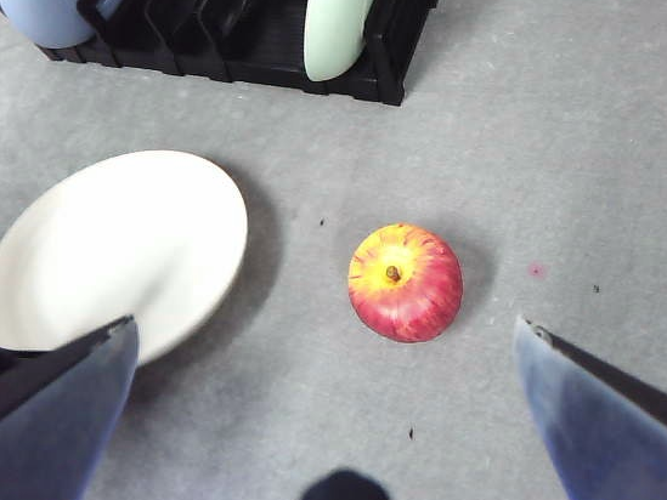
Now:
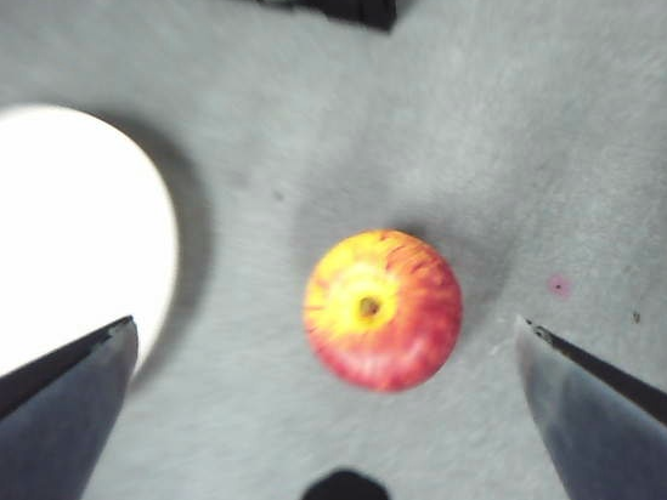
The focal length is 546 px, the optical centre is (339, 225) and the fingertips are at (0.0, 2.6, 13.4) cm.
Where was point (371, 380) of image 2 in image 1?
[397, 322]
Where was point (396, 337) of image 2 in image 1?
[413, 289]
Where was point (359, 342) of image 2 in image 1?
[387, 295]
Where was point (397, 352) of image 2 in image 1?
[414, 298]
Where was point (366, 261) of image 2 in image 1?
[389, 241]
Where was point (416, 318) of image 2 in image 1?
[426, 275]
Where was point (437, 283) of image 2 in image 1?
[441, 252]
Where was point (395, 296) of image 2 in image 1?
[412, 262]
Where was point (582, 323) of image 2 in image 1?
[556, 295]
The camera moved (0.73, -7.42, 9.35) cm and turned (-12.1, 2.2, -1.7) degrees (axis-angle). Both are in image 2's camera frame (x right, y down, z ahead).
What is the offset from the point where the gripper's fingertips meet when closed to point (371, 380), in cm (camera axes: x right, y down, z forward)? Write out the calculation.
Same point in image 1: (397, 322)
Lens distortion: small
Without the rotation = (397, 322) rotated by (12.1, -2.2, 1.7) degrees = (374, 207)
Shift in y = 207 − 380 = -173 px
Pixels from centre = 207 − 225 = -18 px
Depth = (focal length × move down − pixels from centre × move ahead) ÷ shift = (546 × (-7.42) − (-18) × 9.35) ÷ (-173) = (-4051.32 − (-168.3)) ÷ (-173) = -3883.02 ÷ (-173) = 22.4 cm
Right of the camera = (x − centre x) × depth ÷ focal length = (371 − 339) × 22.4 ÷ 546 = 1.3 cm
Down from the camera = (y − centre y) × depth ÷ focal length = (380 − 225) × 22.4 ÷ 546 = 6.4 cm
Offset = (right, down, depth) − fingertips = (1.3, 6.4, 22.4) − (0.0, 2.6, 13.4) = (1.3, 3.8, 9.0) cm
Would the fingertips close on that exact spot? no
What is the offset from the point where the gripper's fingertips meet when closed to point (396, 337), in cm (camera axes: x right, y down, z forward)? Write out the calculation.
Same point in image 1: (413, 289)
Lens distortion: small
Without the rotation = (413, 289) rotated by (12.1, -2.2, 1.7) degrees = (391, 175)
Shift in y = 175 − 337 = -162 px
Pixels from centre = 175 − 225 = -50 px
Depth = (focal length × move down − pixels from centre × move ahead) ÷ shift = (546 × (-7.42) − (-50) × 9.35) ÷ (-162) = (-4051.32 − (-467.5)) ÷ (-162) = -3583.82 ÷ (-162) = 22.1 cm
Right of the camera = (x − centre x) × depth ÷ focal length = (396 − 339) × 22.1 ÷ 546 = 2.3 cm
Down from the camera = (y − centre y) × depth ÷ focal length = (337 − 225) × 22.1 ÷ 546 = 4.5 cm
Offset = (right, down, depth) − fingertips = (2.3, 4.5, 22.1) − (0.0, 2.6, 13.4) = (2.3, 1.9, 8.7) cm
Would the fingertips close on that exact spot? no
